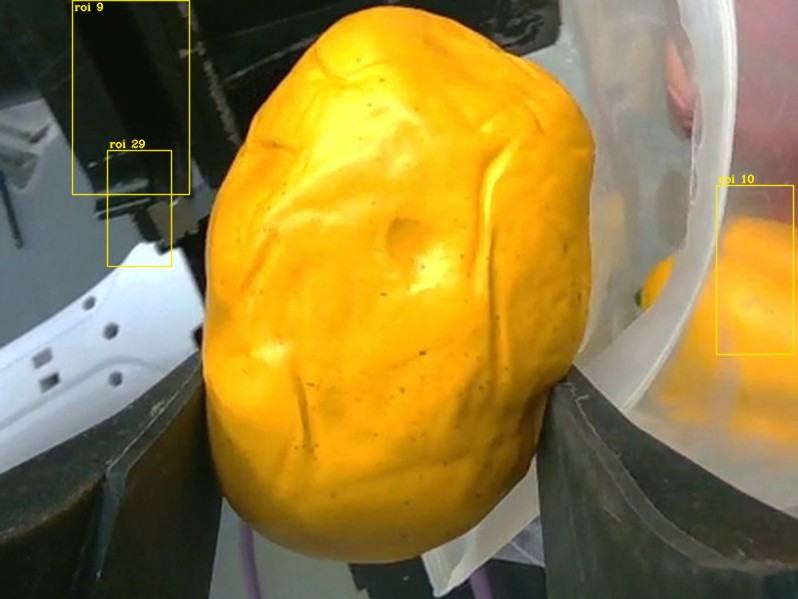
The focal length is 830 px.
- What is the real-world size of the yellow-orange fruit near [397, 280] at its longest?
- about 3.3 in
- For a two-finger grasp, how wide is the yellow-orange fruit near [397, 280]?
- about 2.2 in
